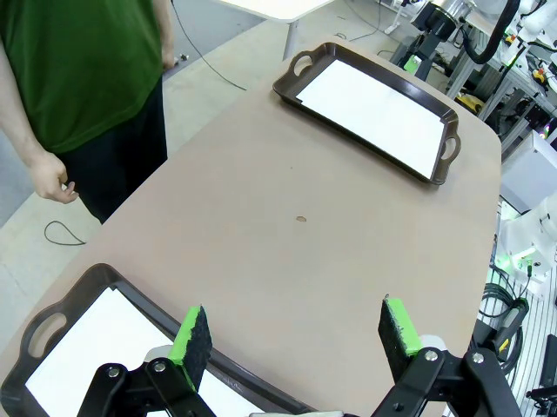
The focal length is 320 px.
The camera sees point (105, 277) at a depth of 14.7 inches.
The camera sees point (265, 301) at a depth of 16.5 inches.
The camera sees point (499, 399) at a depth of 2.6 inches.
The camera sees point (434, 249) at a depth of 19.8 inches.
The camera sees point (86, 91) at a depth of 17.6 inches.
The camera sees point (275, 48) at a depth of 87.4 inches.
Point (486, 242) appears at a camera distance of 21.0 inches.
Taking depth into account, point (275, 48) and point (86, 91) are 82.4 inches apart.
